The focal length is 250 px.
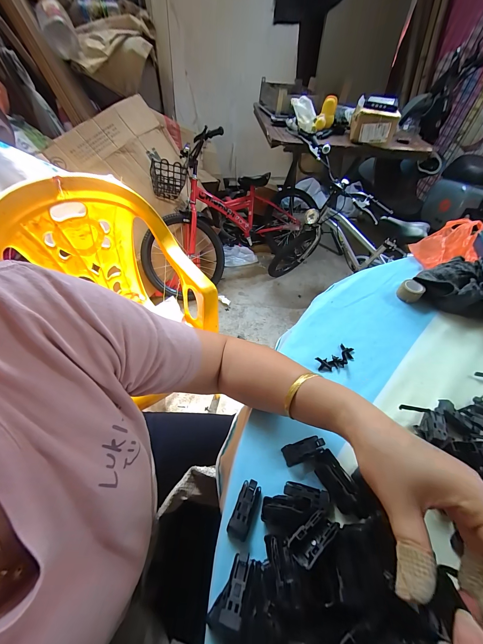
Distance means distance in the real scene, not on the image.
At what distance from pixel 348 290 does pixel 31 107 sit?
2234 millimetres

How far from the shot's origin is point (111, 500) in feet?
0.699

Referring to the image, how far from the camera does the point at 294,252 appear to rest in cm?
166.8

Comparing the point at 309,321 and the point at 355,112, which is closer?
the point at 309,321

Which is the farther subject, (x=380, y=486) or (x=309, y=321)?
(x=309, y=321)

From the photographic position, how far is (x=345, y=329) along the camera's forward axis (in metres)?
0.410

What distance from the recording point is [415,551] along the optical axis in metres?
0.154

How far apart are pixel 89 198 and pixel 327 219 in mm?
1123

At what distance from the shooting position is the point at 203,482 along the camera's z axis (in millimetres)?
440

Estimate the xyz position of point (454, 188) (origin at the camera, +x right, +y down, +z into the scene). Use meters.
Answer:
(1.390, -0.871, 1.642)

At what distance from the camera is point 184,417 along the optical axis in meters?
0.608

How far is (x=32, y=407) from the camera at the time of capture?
0.171 metres

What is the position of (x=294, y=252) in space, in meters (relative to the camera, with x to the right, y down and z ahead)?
(0.352, -0.458, 1.668)

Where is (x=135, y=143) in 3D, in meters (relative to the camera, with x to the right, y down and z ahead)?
(-0.636, -1.073, 1.517)

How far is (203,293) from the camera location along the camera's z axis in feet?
2.593

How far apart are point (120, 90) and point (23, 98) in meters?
0.585

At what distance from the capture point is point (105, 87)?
1.736 meters

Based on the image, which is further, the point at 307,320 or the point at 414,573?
the point at 307,320

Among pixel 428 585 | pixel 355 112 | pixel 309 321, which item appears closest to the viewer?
pixel 428 585

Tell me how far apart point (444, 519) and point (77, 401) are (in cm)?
36.1

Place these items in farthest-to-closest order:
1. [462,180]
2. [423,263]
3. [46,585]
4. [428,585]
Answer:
[462,180] > [423,263] > [46,585] > [428,585]

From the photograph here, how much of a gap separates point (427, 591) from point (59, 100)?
258.8 centimetres

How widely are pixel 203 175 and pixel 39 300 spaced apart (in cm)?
226.2
